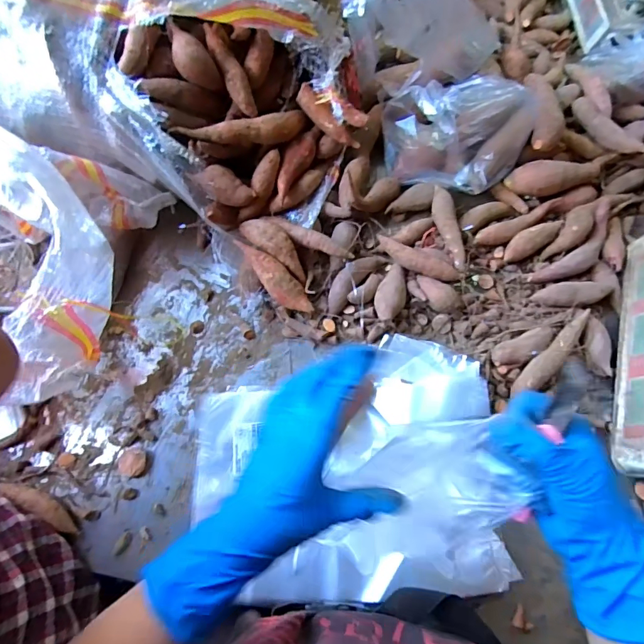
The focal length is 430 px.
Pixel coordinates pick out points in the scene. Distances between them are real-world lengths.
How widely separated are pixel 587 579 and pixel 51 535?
49.9 centimetres

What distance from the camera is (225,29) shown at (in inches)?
20.82

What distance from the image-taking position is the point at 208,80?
51.5 cm

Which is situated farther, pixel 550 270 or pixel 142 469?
pixel 550 270

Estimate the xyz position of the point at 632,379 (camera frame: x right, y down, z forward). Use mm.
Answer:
(368, 68, 505)

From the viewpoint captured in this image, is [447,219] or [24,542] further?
[447,219]

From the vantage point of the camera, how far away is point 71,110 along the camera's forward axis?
0.495 m

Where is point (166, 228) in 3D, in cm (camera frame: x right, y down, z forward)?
(-23.1, -13.8, 62.9)

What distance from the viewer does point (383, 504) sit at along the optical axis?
281mm

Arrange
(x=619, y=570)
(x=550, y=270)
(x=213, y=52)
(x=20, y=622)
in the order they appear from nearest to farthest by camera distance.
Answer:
(x=619, y=570), (x=20, y=622), (x=213, y=52), (x=550, y=270)

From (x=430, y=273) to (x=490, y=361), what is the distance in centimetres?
13.7

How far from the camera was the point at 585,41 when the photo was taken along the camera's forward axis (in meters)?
0.770

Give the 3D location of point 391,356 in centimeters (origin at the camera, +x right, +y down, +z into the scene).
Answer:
(8.6, 4.2, 52.6)

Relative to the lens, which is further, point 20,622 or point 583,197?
point 583,197

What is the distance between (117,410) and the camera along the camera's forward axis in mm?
535

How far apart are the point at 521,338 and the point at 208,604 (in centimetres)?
45.2

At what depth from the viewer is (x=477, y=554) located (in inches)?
14.83

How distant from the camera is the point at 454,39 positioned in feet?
2.108

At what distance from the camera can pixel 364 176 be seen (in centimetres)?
62.4

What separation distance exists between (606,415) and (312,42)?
0.593 m

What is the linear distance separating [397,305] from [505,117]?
0.301 metres

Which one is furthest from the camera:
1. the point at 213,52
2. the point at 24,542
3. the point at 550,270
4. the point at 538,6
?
the point at 538,6

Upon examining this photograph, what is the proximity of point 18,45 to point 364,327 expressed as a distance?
0.509 metres
